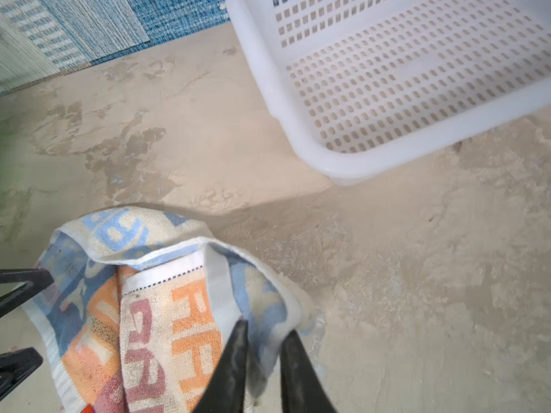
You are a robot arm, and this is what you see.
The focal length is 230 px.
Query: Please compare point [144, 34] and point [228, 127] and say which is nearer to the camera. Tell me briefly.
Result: Of point [144, 34] and point [228, 127], the lower depth value goes to point [228, 127].
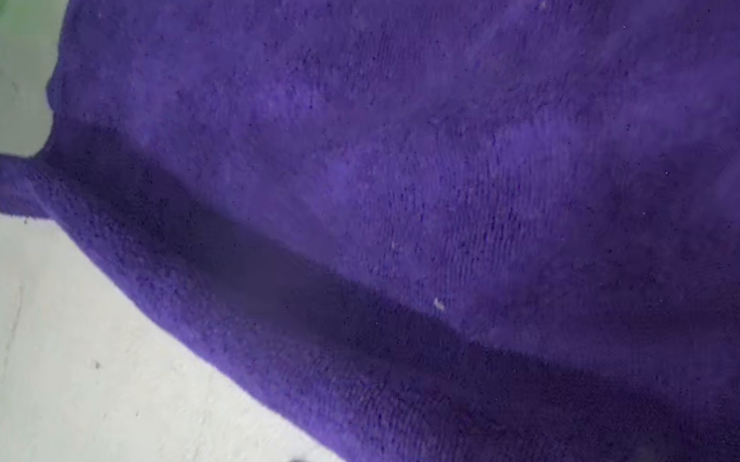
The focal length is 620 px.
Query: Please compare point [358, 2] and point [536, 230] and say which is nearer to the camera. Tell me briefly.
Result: Of point [358, 2] and point [536, 230], the lower depth value goes to point [536, 230].
